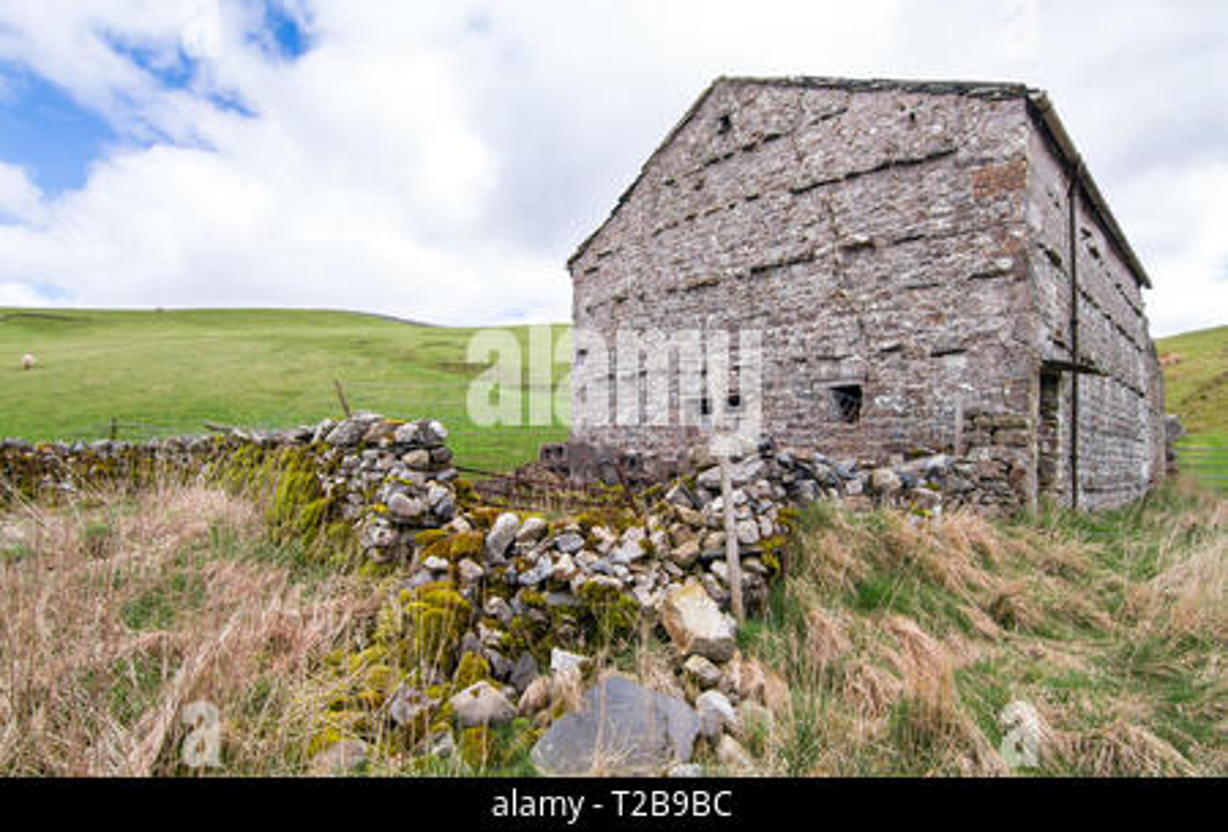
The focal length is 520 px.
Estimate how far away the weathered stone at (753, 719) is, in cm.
290.6
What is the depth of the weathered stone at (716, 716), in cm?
291.6
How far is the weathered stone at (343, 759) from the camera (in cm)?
239.3
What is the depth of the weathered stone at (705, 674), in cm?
328.3
